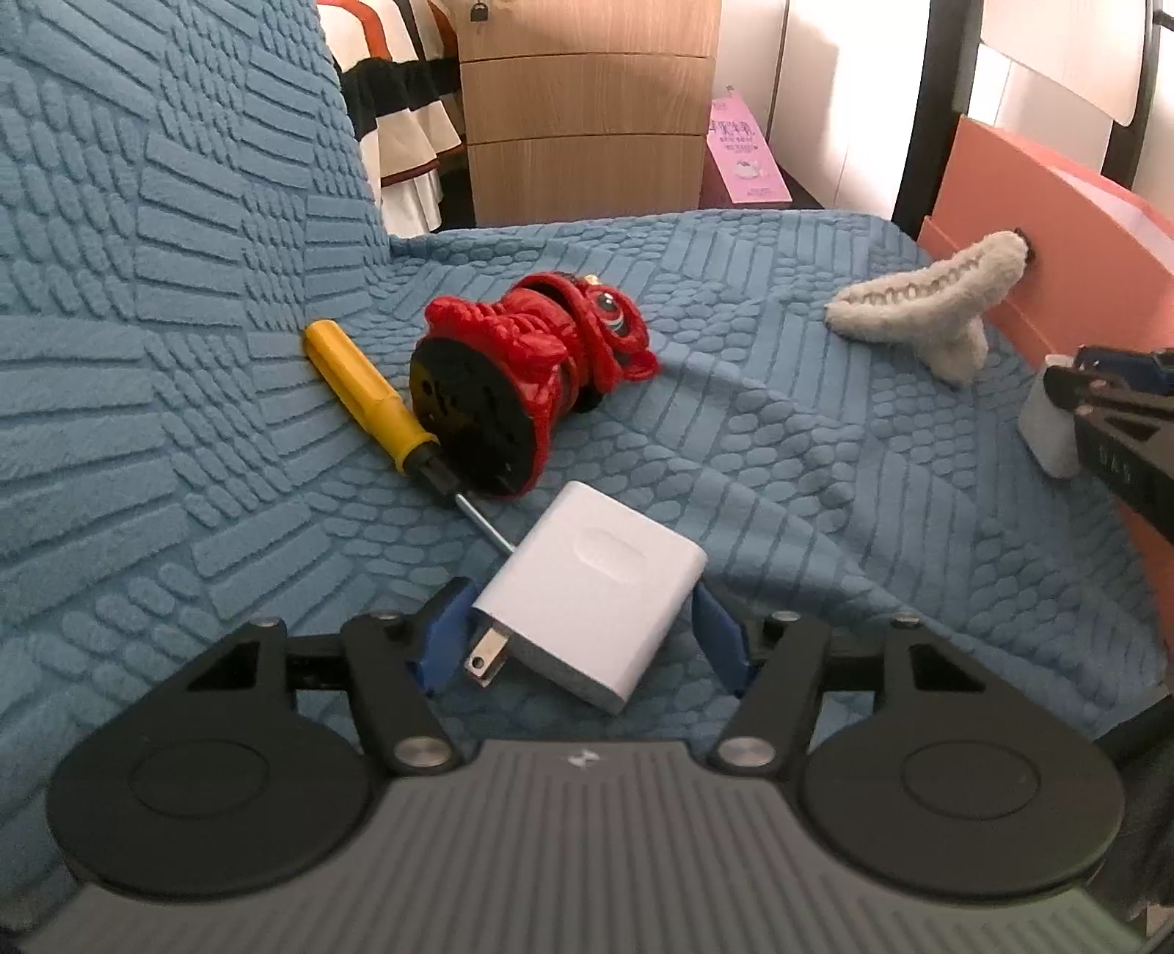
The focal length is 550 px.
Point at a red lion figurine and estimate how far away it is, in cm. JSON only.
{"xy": [536, 368], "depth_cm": 18.5}
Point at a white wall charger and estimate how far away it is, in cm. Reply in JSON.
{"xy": [602, 588], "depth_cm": 13.5}
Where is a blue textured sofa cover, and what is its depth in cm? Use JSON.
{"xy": [771, 441], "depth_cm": 24.0}
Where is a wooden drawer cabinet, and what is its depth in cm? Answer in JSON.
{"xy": [588, 111], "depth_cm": 81.9}
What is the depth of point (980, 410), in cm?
25.2
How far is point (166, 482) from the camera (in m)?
0.117
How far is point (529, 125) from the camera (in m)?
0.830
